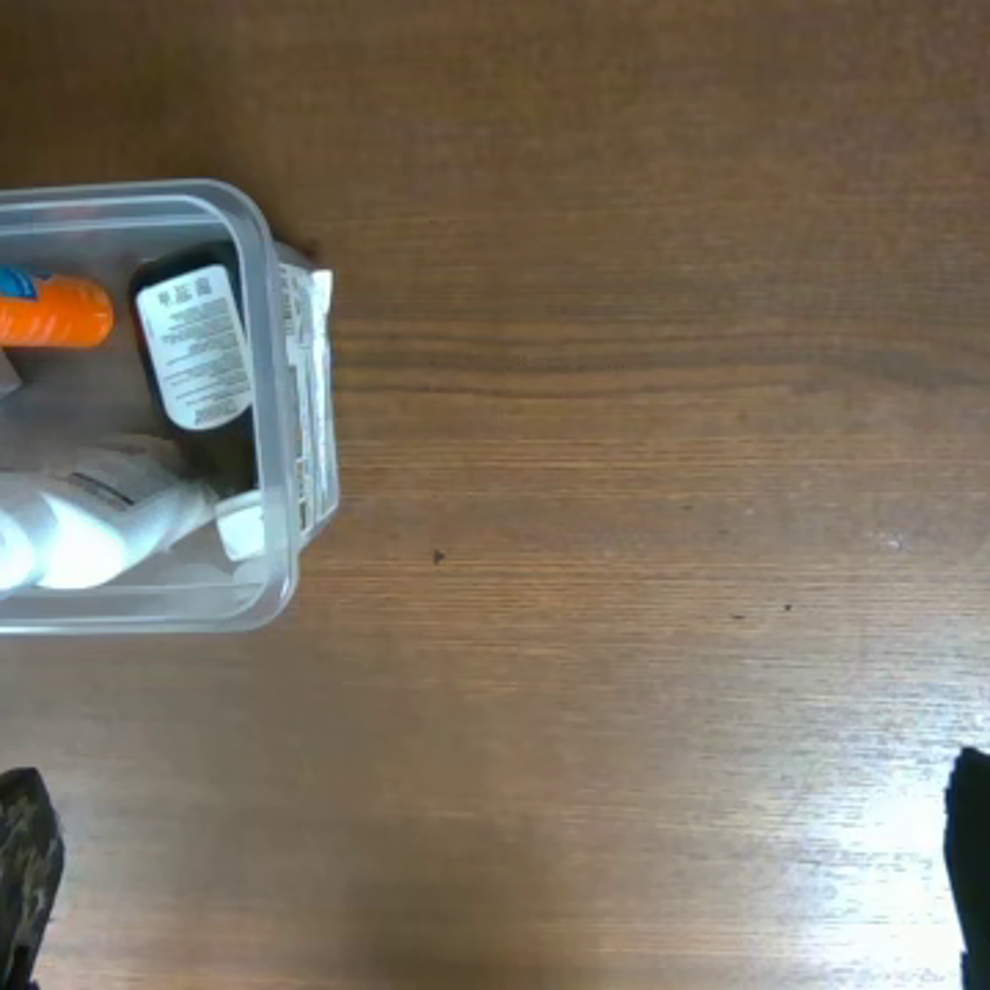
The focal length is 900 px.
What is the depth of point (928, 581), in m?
0.338
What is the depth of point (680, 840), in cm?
36.9
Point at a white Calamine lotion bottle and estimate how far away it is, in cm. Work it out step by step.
Location: (53, 532)
Edge pixels: (22, 473), (52, 587)
Apparent size = sqrt((52 - 22)**2 + (587 - 473)**2) = 118 px
Real size ~ 3.7 cm
Depth = focal length * real size / apparent size = 900 * 3.7 / 118 = 28.2 cm
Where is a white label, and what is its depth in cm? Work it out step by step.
Location: (188, 314)
Edge pixels: (179, 278), (219, 423)
Apparent size = sqrt((219 - 179)**2 + (423 - 278)**2) = 150 px
Real size ~ 5.4 cm
Depth = focal length * real size / apparent size = 900 * 5.4 / 150 = 32.4 cm
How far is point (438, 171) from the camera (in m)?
0.336
